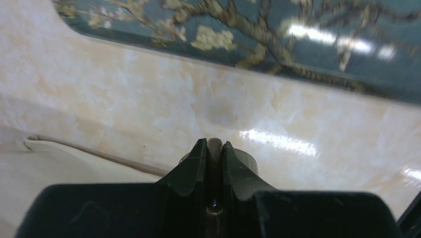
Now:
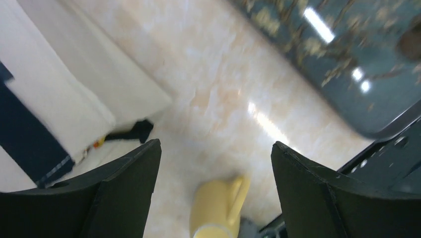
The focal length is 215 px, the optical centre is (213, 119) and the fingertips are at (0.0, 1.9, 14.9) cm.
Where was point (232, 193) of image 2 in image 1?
out of view
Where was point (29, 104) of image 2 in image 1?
out of view
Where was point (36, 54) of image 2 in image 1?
out of view
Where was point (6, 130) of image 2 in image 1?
out of view
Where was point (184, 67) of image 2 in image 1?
[164, 140]
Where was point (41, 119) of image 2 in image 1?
out of view
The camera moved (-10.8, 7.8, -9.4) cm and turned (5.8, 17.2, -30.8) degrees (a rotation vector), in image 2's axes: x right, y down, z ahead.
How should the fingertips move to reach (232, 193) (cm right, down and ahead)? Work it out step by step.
Match in image 1: out of view, so can't triangulate
Estimated depth ≈ 33.3 cm
Right of the camera ≈ 2.8 cm
Down from the camera ≈ 11.7 cm
From the fingertips = (right, down, depth) − fingertips = (2.8, 11.7, 33.3) − (0.0, 1.9, 14.9) = (2.8, 9.8, 18.4) cm
If I closed now, would that point be between the fingertips? no
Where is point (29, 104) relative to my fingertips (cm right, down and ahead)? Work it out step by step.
Match in image 1: out of view, so can't triangulate
Estimated depth ≈ 21.3 cm
Right of the camera ≈ -18.6 cm
Down from the camera ≈ -1.5 cm
From the fingertips = (right, down, depth) − fingertips = (-18.6, -1.5, 21.3) − (0.0, 1.9, 14.9) = (-18.6, -3.4, 6.4) cm
If I closed now, would that point be between the fingertips? no
